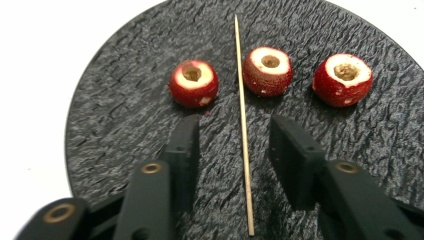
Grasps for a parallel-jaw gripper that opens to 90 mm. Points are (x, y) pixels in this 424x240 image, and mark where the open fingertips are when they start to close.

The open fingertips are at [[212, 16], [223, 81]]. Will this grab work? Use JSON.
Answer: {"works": false, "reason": "misses"}

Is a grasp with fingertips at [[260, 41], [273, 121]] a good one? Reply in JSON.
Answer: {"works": true}

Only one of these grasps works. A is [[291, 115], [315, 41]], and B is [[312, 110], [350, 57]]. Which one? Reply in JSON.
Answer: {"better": "B", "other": "slips"}

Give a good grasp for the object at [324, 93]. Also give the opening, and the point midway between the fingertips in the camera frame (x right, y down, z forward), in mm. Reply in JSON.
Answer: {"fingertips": [[329, 124], [338, 50]], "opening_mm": 58, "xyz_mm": [75, -22, 133]}

